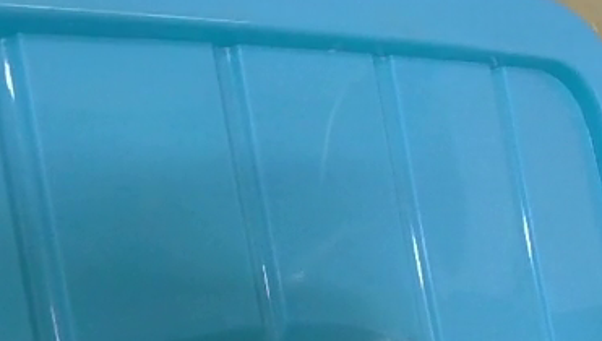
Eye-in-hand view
Q1. Does the camera see point <393, 233> at a greater distance than point <119, 15>? (Y/N)
A1. Y

Q2. depth from camera for point <550, 146>
Reply in plain English.
A2. The camera is 19.9 cm from point <550, 146>.

Q3. Where along the depth axis is point <64, 38>, counting from the camera? Reply in plain English.
A3. 13.6 cm or so.

Q4. In this picture, how far from the camera is point <541, 28>? Reply in plain English.
A4. I'd say 20.1 cm.

